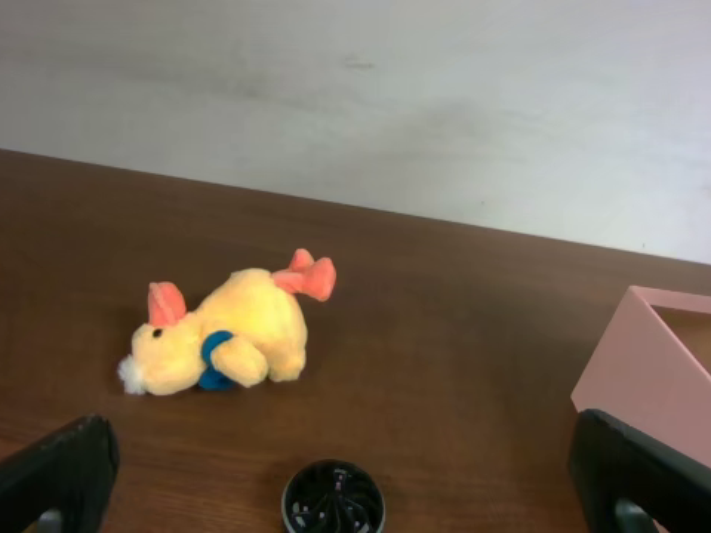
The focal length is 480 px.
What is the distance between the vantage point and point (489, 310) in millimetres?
457

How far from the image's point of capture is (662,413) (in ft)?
0.887

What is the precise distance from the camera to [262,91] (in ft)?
1.819

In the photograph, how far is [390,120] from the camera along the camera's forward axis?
22.16 inches

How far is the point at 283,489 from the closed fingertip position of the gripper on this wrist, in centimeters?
19.7

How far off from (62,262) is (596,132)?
22.60 inches

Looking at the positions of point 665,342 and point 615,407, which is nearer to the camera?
point 665,342

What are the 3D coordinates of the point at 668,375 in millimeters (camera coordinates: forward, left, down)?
(271, -177, 61)

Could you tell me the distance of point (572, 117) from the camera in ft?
1.804

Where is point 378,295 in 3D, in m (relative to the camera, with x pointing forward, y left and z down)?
(0.450, -0.021, 0.027)

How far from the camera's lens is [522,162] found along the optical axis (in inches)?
22.79

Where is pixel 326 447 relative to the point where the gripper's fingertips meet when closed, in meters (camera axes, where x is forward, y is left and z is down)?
(0.198, 0.015, 0.077)

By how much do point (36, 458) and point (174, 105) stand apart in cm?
57.0

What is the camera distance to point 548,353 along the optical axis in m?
0.414

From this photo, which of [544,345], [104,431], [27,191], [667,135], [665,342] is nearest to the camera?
[104,431]

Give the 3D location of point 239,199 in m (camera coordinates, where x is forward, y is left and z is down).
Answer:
(0.586, 0.142, -0.082)

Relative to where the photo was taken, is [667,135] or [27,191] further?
[667,135]

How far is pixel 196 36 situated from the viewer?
532mm

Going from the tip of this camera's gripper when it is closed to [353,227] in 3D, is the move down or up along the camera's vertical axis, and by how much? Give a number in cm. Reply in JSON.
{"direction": "up", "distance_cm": 8.0}

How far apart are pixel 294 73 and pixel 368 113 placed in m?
0.095

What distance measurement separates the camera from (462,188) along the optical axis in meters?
0.599

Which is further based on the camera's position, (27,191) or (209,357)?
(27,191)

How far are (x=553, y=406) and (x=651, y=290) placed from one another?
0.107 metres

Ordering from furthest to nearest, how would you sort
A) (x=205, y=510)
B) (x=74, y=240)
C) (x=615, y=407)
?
(x=74, y=240), (x=615, y=407), (x=205, y=510)

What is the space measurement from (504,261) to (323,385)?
29.8 centimetres

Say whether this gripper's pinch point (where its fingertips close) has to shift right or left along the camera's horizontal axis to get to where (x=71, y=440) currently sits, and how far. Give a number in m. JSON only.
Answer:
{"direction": "left", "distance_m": 0.046}

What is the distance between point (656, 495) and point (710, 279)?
2.153 ft
